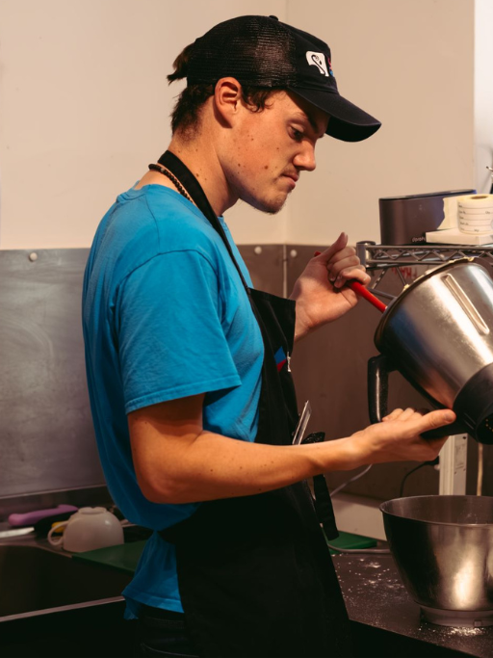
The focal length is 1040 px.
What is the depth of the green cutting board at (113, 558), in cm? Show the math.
Endpoints: (71, 556), (145, 543)
Physical size ≈ 15.5 cm
Size in the image = √((145 − 71)² + (556 − 543)²) = 75 px
Distance from the camera = focal length × physical size / size in the image = 1040 × 15.5 / 75 = 214.9 cm
